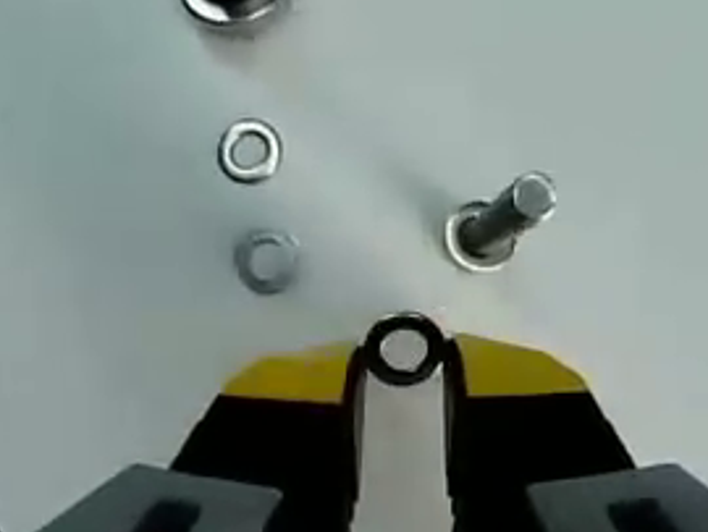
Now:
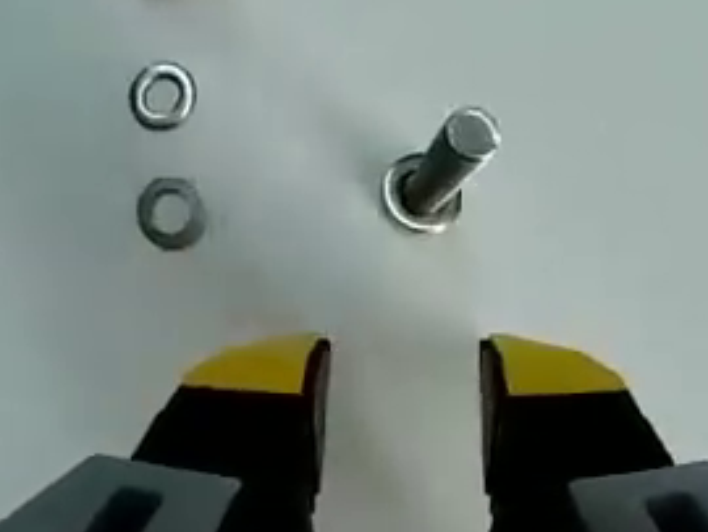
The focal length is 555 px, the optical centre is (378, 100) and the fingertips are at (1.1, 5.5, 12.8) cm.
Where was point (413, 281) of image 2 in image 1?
[480, 313]
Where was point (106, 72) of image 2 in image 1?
[188, 130]
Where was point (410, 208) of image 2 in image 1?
[470, 250]
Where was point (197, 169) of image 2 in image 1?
[285, 219]
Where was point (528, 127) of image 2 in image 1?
[574, 163]
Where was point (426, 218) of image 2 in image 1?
[485, 260]
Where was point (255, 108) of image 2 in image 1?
[334, 158]
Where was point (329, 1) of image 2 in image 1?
[391, 51]
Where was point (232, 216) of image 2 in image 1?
[318, 261]
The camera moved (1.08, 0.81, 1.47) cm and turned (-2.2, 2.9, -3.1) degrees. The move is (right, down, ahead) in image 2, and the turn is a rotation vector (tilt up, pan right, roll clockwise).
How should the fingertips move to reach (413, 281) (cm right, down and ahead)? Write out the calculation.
Same point in image 1: (480, 313)
Lens distortion: too large to triangulate
Depth ≈ 13.5 cm
Right of the camera ≈ 0.9 cm
Down from the camera ≈ 4.6 cm
Offset = (right, down, depth) − fingertips = (0.9, 4.6, 13.5) − (1.1, 5.5, 12.8) = (-0.2, -0.9, 0.7) cm
Is that point where the fingertips would close? maybe
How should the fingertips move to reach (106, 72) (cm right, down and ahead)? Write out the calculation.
Same point in image 1: (188, 130)
Lens distortion: too large to triangulate
Depth ≈ 14.7 cm
Right of the camera ≈ -7.9 cm
Down from the camera ≈ -0.8 cm
Offset = (right, down, depth) − fingertips = (-7.9, -0.8, 14.7) − (1.1, 5.5, 12.8) = (-9.0, -6.3, 1.9) cm
Is that point where the fingertips would close? no
